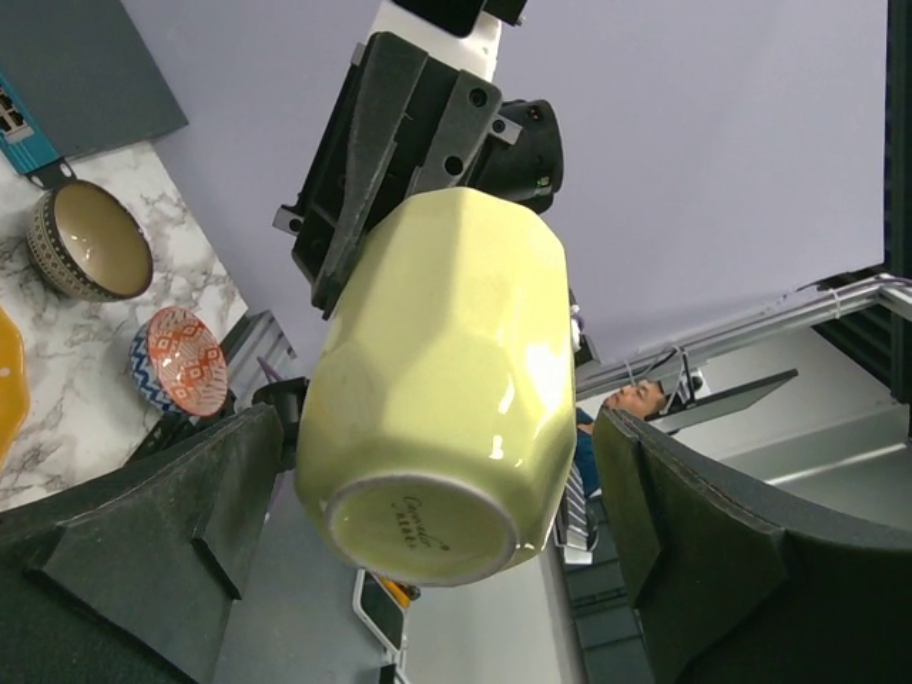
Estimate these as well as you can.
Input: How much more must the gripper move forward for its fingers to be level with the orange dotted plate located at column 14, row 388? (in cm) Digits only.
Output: 13.4
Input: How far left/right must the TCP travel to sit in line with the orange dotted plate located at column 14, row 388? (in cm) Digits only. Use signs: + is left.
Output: +28.9
